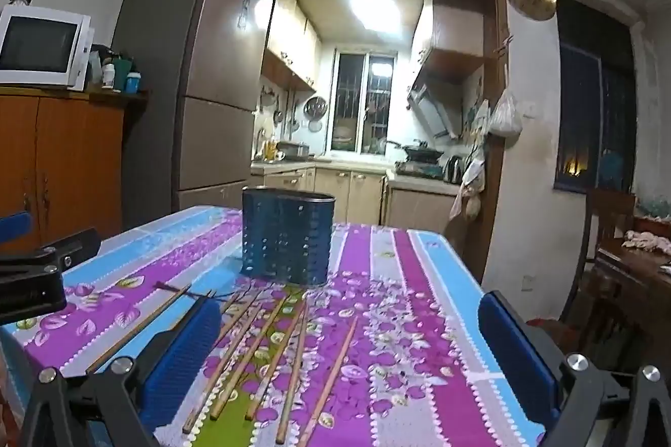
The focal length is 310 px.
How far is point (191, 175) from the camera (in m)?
1.071
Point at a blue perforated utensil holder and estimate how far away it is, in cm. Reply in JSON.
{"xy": [285, 225], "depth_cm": 45.7}
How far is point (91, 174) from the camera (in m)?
0.800
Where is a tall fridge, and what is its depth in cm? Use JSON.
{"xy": [191, 33], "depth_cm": 91.5}
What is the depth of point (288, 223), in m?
0.455
